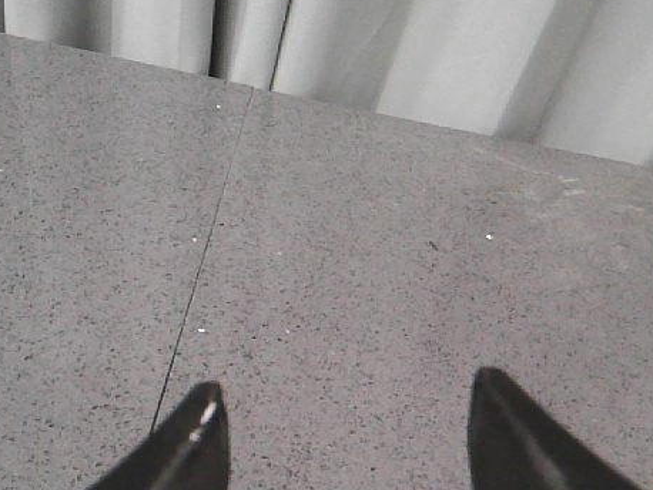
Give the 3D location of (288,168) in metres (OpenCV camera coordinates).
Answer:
(-0.031, -0.063, 0.576)

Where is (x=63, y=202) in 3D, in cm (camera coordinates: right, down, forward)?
(-18.1, -2.9, 49.2)

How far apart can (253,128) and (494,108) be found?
23.8 cm

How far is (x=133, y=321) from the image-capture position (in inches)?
16.78

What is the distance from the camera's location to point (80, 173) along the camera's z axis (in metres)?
0.520

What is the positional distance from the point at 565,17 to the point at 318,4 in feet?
0.740

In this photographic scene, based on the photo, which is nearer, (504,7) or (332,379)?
(332,379)

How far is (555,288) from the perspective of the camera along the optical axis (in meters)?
0.530

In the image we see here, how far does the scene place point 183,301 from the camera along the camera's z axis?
44.6cm

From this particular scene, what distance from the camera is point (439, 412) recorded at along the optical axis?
42.0 cm

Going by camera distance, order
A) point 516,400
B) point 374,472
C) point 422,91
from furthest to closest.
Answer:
1. point 422,91
2. point 374,472
3. point 516,400

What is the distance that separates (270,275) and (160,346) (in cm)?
9.5

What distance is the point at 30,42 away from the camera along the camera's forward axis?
643 millimetres

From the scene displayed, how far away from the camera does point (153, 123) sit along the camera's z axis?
58.6 cm

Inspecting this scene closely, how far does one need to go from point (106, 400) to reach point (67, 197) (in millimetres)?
176

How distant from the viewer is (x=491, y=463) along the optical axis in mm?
89

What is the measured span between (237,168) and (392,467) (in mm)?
276

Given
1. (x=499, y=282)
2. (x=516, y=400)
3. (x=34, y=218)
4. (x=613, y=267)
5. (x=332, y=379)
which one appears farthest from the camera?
(x=613, y=267)

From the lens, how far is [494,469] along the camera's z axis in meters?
0.088

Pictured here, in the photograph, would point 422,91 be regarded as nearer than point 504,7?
No

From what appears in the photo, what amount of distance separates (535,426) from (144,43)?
62.8 centimetres

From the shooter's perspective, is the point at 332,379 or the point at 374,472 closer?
the point at 374,472

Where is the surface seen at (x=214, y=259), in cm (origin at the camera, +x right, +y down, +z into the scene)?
(-7.6, 1.0, 47.9)
